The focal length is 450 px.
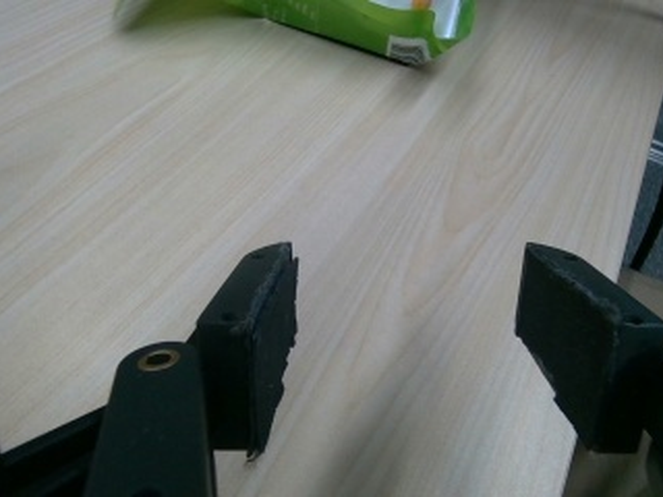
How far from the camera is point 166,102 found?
0.757 ft

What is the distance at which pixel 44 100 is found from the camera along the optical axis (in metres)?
0.230

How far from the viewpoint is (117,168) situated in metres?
0.205

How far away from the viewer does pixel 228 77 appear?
243 millimetres

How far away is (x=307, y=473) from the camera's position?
0.445ft

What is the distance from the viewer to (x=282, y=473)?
136mm

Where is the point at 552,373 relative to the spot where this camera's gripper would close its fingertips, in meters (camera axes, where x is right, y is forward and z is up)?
(0.024, -0.027, -0.017)

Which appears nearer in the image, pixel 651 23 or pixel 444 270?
pixel 444 270

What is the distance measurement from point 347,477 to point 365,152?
5.48 inches

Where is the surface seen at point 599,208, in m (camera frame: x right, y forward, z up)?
(0.123, 0.195, 0.018)

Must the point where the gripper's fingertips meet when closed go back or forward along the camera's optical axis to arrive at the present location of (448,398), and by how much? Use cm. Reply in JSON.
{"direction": "forward", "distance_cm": 3.6}

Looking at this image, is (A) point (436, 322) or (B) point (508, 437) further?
(A) point (436, 322)

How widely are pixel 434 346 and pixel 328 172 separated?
0.092 meters

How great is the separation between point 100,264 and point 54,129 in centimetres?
8.4

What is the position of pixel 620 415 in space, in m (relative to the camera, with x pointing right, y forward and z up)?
(0.047, 0.069, -0.027)

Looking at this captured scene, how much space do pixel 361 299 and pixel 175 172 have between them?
102 mm

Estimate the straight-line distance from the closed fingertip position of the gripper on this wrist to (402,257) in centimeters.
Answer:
6.8

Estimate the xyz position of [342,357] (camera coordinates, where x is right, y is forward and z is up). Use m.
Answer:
(0.004, 0.156, -0.038)

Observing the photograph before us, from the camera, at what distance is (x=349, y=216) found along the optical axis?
0.627 feet

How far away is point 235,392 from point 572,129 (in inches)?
8.86

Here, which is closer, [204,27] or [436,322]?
[436,322]

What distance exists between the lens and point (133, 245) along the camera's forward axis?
182mm

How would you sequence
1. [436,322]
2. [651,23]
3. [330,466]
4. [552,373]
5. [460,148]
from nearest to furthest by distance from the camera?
1. [552,373]
2. [330,466]
3. [436,322]
4. [460,148]
5. [651,23]

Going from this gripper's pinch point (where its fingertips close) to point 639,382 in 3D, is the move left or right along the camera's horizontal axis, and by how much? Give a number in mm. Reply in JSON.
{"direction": "right", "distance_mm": 30}

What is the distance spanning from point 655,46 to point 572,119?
0.110 metres

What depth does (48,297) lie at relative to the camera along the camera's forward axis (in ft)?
0.555

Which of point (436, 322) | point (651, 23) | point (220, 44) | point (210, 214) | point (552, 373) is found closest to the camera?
point (552, 373)
